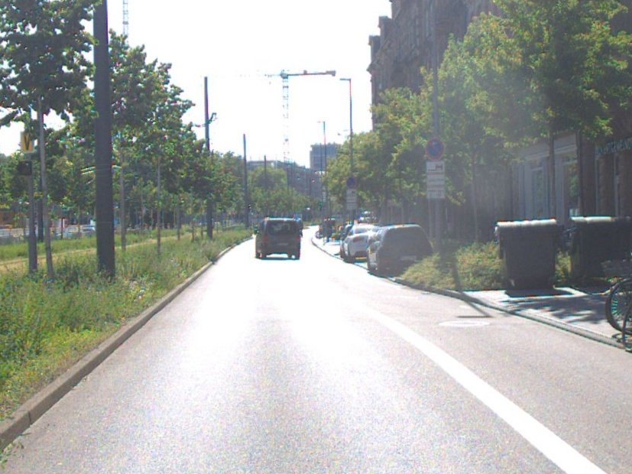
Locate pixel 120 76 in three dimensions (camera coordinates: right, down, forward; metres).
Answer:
(-4.54, -3.55, 28.39)

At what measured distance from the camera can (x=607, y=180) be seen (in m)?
40.7

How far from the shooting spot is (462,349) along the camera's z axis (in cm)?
1514

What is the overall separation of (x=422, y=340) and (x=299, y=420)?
6662 millimetres

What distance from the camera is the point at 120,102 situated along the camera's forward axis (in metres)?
28.2

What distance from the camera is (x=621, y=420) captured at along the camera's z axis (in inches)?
386

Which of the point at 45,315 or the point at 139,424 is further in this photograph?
the point at 45,315

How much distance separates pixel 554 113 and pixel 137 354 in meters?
16.0

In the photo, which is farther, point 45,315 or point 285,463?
point 45,315

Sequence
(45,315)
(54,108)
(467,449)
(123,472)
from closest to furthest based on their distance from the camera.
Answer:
(123,472) < (467,449) < (45,315) < (54,108)

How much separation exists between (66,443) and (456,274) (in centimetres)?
2060

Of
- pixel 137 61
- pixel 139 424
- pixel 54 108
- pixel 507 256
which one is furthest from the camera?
pixel 137 61

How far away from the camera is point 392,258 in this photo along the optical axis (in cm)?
3781

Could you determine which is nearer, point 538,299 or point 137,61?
point 538,299

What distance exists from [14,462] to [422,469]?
8.55 ft

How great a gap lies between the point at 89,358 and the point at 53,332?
2.93 ft

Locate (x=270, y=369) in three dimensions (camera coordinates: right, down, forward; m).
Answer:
(-0.49, 1.34, 13.11)

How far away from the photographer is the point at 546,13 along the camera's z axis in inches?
1141

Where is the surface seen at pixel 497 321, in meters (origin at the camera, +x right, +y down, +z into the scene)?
(2.84, 1.26, 19.42)

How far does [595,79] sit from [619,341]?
1362 cm

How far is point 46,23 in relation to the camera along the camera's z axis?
18.6 meters

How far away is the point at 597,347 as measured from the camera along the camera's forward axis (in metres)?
15.3

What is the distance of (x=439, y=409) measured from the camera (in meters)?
10.4
